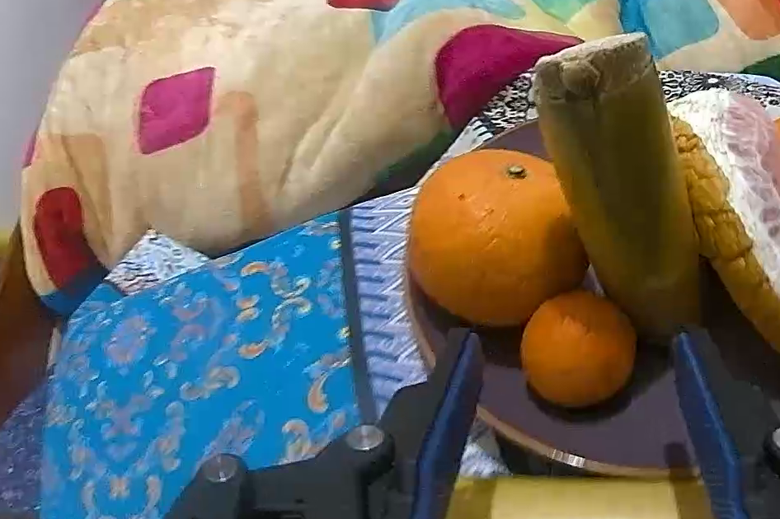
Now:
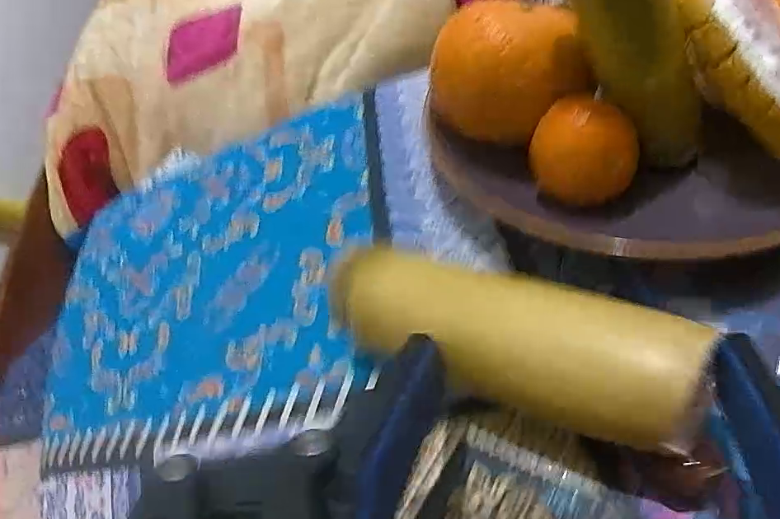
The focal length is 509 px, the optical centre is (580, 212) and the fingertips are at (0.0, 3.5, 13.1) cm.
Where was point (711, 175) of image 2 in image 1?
[709, 353]
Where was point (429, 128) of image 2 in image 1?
[410, 294]
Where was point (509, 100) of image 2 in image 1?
[497, 296]
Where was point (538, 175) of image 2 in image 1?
[530, 380]
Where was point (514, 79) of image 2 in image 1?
[502, 277]
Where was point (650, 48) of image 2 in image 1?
[654, 252]
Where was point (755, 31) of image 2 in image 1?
[773, 225]
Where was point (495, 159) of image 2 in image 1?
[483, 340]
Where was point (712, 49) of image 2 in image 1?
[725, 243]
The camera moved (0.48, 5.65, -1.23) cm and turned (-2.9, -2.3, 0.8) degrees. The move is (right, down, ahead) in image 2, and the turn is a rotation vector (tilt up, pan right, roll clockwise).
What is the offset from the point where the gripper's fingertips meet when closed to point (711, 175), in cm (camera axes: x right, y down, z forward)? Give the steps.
In image 1: (709, 353)
Lens distortion: small
Without the rotation = (709, 353) rotated by (2.9, 2.3, -0.8) degrees = (731, 325)
Parallax in y = 325 - 175 = 150 px
Pixels from centre = 325 - 212 = 113 px
Depth = (focal length · move down - pixels from centre · move ahead) / parallax = (509 · 5.65 - 113 · (-1.23)) / 150 = (2875.85 - (-138.99)) / 150 = 3014.84 / 150 = 20.1 cm
Right of the camera = (x - centre x) · depth / focal length = (711 - 580) · 20.1 / 509 = 5.2 cm
Down from the camera = (y - centre y) · depth / focal length = (175 - 212) · 20.1 / 509 = -1.5 cm
From the fingertips = (right, down, depth) - fingertips = (5.2, -1.5, 20.1) - (0.0, 3.5, 13.1) = (5.2, -5.0, 7.0) cm
Would the fingertips close on that exact spot? no
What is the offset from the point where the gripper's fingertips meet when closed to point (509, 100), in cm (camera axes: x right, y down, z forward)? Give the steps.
In image 1: (497, 296)
Lens distortion: small
Without the rotation = (497, 296) rotated by (2.9, 2.3, -0.8) degrees = (519, 270)
Parallax in y = 270 - 100 = 170 px
Pixels from centre = 270 - 212 = 58 px
Depth = (focal length · move down - pixels from centre · move ahead) / parallax = (509 · 5.65 - 58 · (-1.23)) / 170 = (2875.85 - (-71.34)) / 170 = 2947.19 / 170 = 17.3 cm
Right of the camera ≈ -2.5 cm
Down from the camera ≈ -4.0 cm
From the fingertips = (right, down, depth) - fingertips = (-2.5, -4.0, 17.3) - (0.0, 3.5, 13.1) = (-2.5, -7.5, 4.2) cm
Would the fingertips close on that exact spot? no
